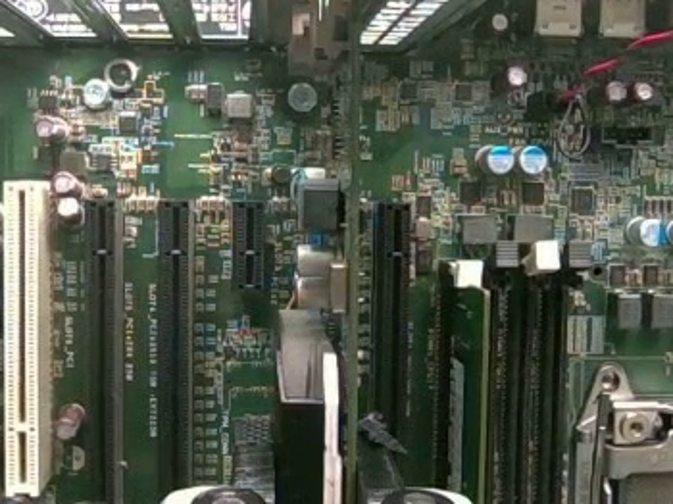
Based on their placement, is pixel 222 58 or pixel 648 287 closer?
pixel 222 58

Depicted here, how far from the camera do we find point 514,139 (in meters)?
0.22

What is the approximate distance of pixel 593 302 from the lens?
0.759ft

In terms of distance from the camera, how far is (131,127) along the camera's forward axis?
21.1 cm

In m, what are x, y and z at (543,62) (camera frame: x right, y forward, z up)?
(0.059, 0.218, 0.054)

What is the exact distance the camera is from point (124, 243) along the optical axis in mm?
213

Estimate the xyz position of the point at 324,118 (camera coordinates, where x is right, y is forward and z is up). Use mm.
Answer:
(-4, 217, 39)

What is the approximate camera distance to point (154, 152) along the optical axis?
0.696ft

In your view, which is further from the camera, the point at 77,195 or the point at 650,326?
the point at 650,326

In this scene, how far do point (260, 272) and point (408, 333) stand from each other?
0.152ft

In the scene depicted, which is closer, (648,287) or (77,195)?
(77,195)

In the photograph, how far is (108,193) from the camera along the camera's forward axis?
21.1cm

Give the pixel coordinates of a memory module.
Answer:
(470,379)

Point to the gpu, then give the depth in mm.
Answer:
(308, 468), 123 mm

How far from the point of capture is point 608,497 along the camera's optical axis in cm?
23.4

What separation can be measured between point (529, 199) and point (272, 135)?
0.255 ft

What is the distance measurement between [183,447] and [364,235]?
8.1cm

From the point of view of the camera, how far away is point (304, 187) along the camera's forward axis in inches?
7.68

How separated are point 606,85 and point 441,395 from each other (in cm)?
10.0

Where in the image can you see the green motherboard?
[160, 141]
